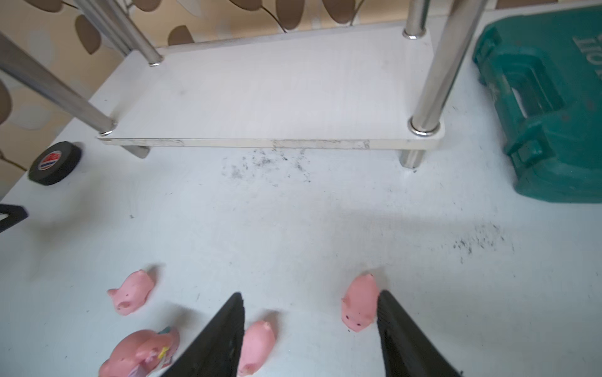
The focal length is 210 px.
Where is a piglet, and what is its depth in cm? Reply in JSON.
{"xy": [128, 297], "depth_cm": 25.8}
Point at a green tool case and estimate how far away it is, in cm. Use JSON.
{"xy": [538, 54], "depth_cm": 26.4}
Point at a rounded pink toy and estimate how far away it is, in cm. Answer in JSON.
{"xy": [360, 300], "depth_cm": 22.1}
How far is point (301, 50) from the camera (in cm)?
36.8
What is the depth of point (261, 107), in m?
0.312
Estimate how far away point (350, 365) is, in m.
0.203
